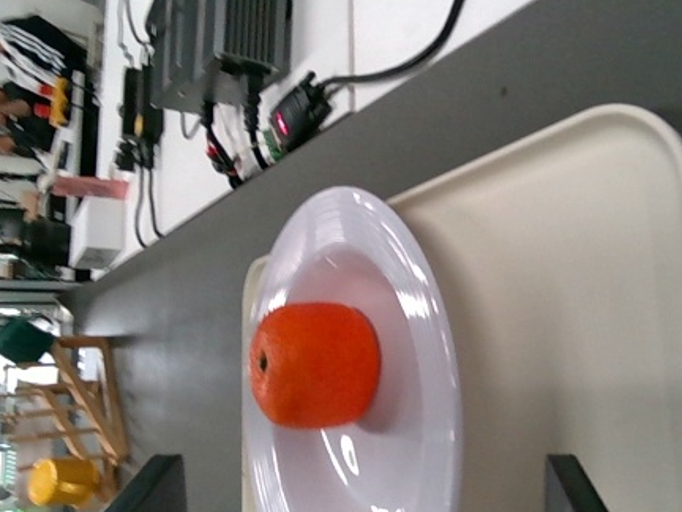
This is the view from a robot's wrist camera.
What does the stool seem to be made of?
Light brown wood
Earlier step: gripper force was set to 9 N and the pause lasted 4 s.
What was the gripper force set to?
The gripper force was set to 9 N.
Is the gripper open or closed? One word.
Open
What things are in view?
An orange fruit on a pale plate, a beige tray, a grey surface, black cables and electronics, a wooden stool and a yellow container are in view.
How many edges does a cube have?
Twelve edges
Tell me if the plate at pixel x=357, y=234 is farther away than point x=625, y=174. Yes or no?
Yes
